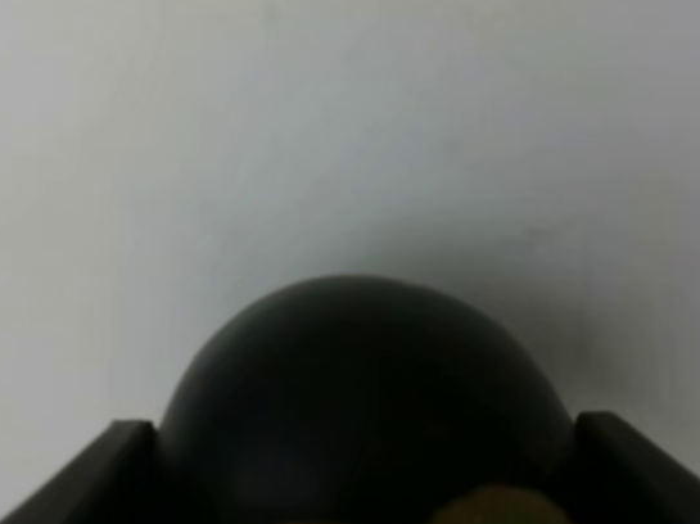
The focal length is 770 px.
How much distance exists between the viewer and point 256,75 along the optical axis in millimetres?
138

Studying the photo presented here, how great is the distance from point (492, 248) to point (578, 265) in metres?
0.01

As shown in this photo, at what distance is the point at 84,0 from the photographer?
14.1cm

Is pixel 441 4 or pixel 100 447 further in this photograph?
pixel 441 4

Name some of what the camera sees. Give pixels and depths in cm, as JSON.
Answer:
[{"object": "mangosteen", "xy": [361, 384], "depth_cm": 9.7}]

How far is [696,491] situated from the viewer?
92 millimetres

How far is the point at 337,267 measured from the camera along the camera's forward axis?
14.3 cm

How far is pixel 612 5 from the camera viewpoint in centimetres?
12.7

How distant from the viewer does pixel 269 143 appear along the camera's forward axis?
14.1 cm

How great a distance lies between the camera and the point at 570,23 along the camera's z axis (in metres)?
0.13

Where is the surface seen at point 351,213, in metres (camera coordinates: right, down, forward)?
(0.000, -0.009, 0.141)

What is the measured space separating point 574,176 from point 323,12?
52 mm

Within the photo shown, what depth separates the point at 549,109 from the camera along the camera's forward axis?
0.432 ft

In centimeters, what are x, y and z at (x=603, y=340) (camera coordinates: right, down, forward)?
(4.5, 1.4, 13.8)

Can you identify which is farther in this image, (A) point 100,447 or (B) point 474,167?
(B) point 474,167

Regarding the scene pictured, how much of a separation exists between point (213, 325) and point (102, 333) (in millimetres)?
23
